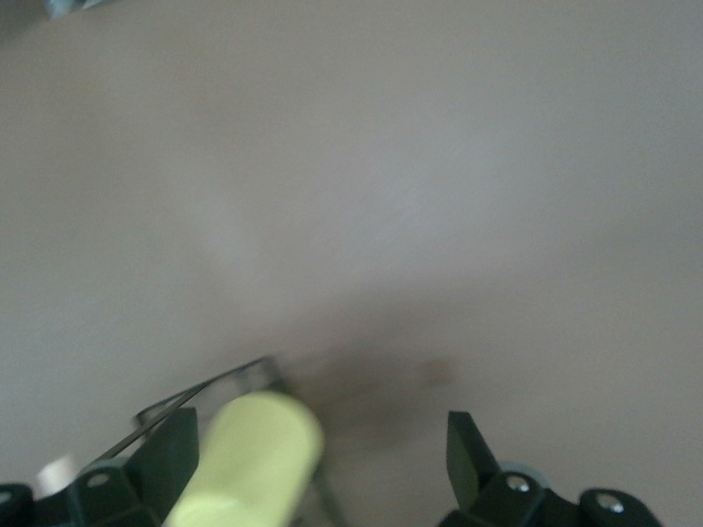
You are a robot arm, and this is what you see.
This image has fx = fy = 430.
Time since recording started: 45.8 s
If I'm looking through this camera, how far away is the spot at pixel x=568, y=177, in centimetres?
about 35.5 cm

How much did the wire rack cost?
Can't tell from the photo

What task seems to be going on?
Possibly handling a yellow-green object at a wire rack

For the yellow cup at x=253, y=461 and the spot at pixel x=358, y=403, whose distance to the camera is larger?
the spot at pixel x=358, y=403

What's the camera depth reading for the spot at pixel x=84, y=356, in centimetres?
about 39.0 cm

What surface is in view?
A plain, light greyish surface

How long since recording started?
It has been 45.8 seconds since recording started.

